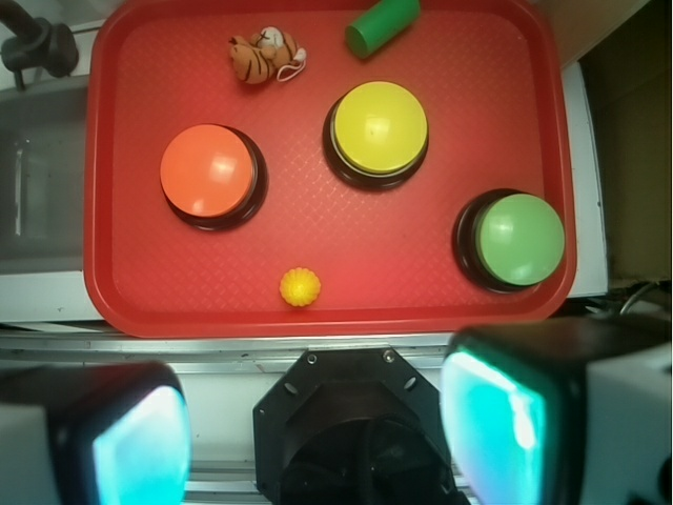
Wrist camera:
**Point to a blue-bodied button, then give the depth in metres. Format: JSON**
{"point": null, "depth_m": null}

**Depth to the orange button located at <208, 172>, please. Give it in metres. Format: JSON**
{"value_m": 0.249}

**Where in the image do you see the tiger toy, and how far from the camera (in metres)? Format: JSON**
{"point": [262, 52], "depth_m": 0.255}

**Locate the green button with one point. Format: JSON**
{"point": [516, 238]}

**Find the distance between the surface at <76, 54> and the camera. Give it in metres. Format: JSON**
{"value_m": 0.282}

